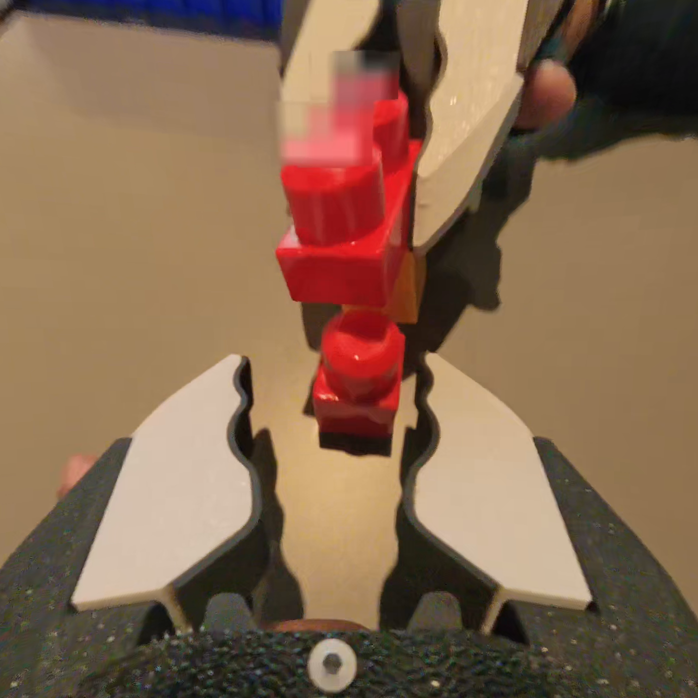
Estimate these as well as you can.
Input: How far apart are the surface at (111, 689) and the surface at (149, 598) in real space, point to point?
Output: 1.4 cm
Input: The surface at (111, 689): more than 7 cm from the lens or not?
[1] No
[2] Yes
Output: 1
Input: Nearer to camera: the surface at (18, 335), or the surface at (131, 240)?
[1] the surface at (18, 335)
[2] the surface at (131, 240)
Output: 1
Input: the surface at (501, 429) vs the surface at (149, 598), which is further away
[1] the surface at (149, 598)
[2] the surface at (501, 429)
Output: 2
